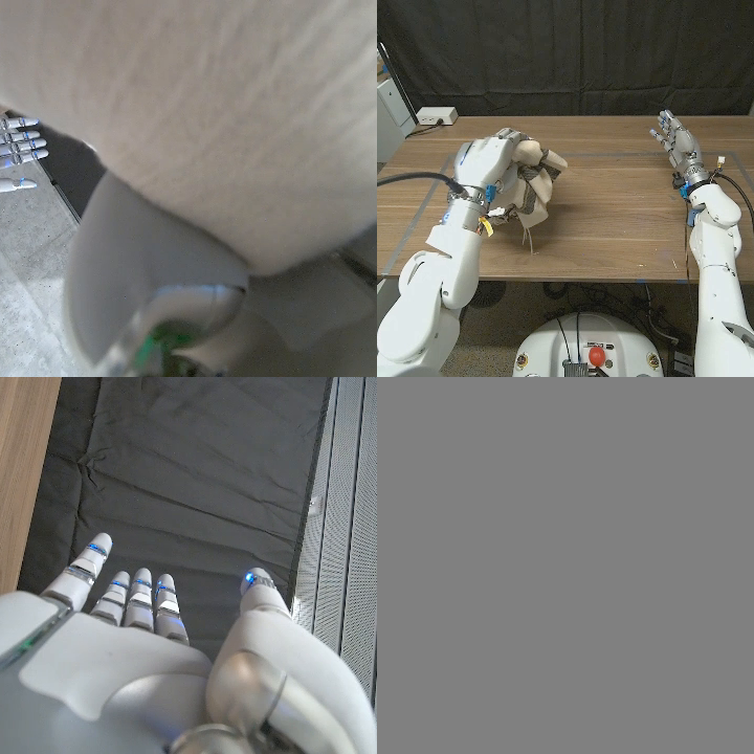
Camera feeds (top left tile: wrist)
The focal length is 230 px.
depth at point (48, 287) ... 0.992 meters
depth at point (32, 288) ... 0.928 meters
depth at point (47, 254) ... 1.033 meters
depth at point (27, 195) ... 1.029 meters
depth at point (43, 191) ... 1.110 meters
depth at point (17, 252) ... 0.912 meters
